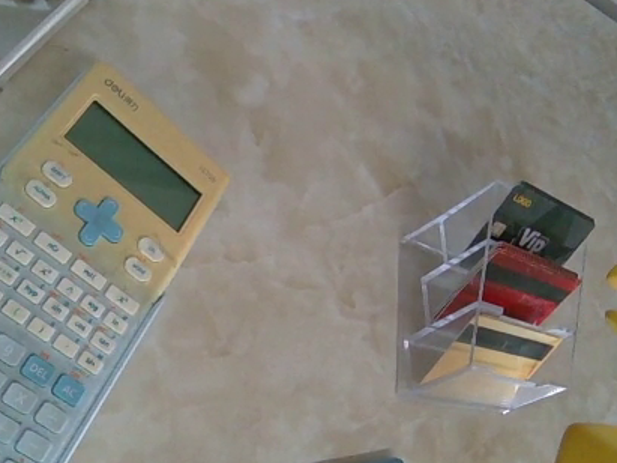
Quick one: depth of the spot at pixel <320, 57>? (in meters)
Estimated at 0.349 m.
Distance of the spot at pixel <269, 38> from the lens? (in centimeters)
Roughly 32.4 cm from the viewpoint.
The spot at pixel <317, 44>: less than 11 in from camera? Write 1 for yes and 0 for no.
0
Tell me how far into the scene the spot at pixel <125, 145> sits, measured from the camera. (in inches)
I'd say 9.3 in.
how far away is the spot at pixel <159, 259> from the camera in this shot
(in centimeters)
I'd say 23.4 cm.
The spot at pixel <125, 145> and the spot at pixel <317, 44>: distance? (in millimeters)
About 156 mm apart.
